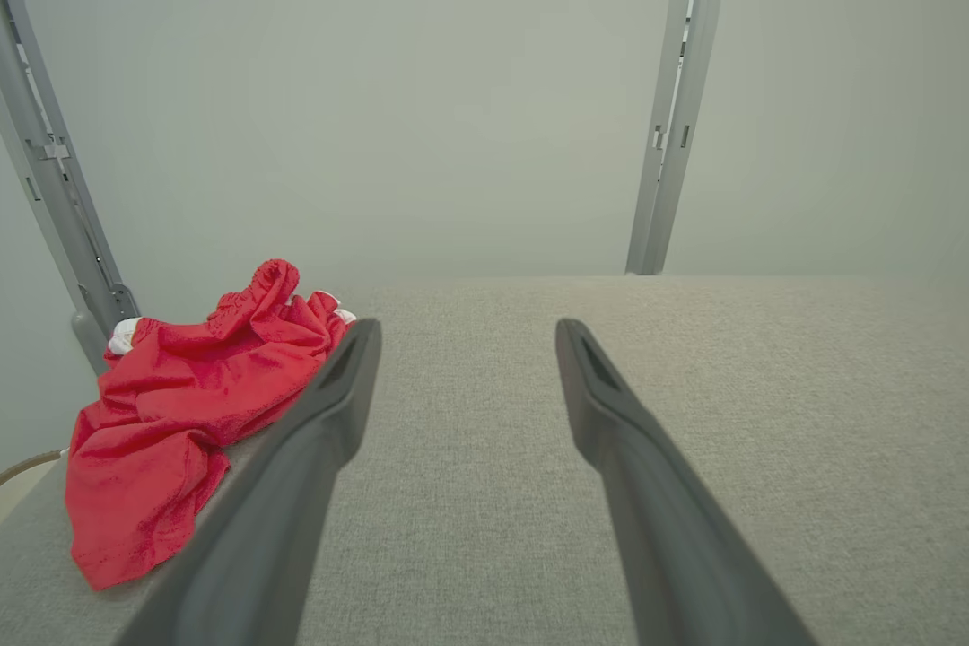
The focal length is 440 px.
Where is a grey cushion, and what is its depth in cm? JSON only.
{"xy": [831, 387], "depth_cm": 31.1}
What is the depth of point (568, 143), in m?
0.72
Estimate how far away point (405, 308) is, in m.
0.44
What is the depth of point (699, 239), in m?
0.80
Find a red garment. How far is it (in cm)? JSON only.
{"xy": [208, 378], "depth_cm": 32.7}
